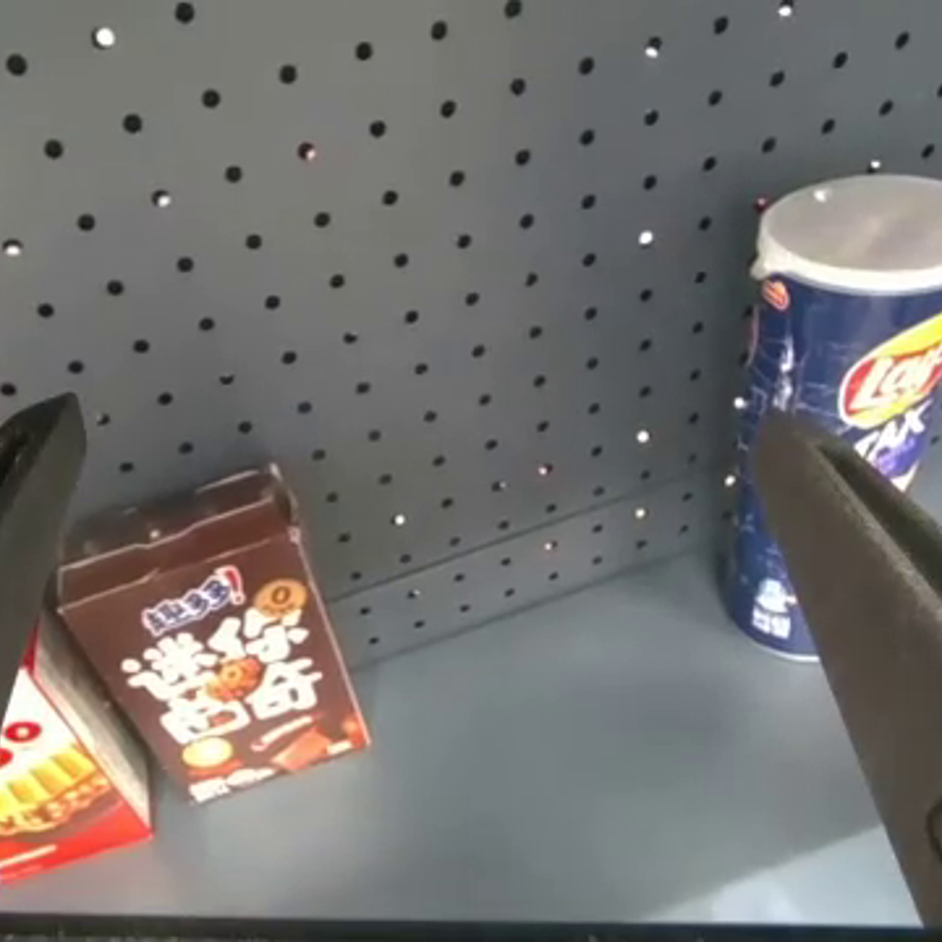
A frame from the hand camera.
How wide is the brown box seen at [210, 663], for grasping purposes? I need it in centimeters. 9
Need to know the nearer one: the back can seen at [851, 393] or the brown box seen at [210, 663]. back can
